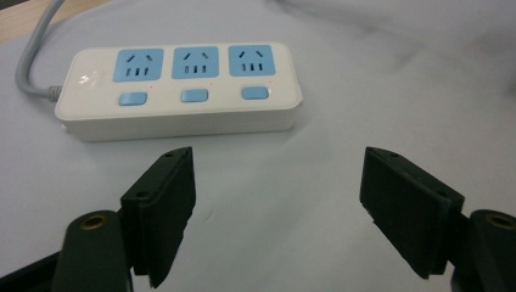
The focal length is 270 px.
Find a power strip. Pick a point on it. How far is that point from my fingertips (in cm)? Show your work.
Where the fingertips would meet: at (280, 163), depth ≈ 11.4 cm
Power strip: at (180, 91), depth ≈ 18.7 cm
Forward = object depth − fingertip depth = 18.7 − 11.4 = 7.3 cm
Right of the fingertips ≈ -6.4 cm
Down from the fingertips ≈ -4.6 cm
Distance = √(forward² + right² + down²) = √(7.3² + (-6.4)² + (-4.6)²) = 10.7 cm
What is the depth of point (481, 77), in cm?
25.2
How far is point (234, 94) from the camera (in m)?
0.188
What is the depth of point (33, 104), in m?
0.213
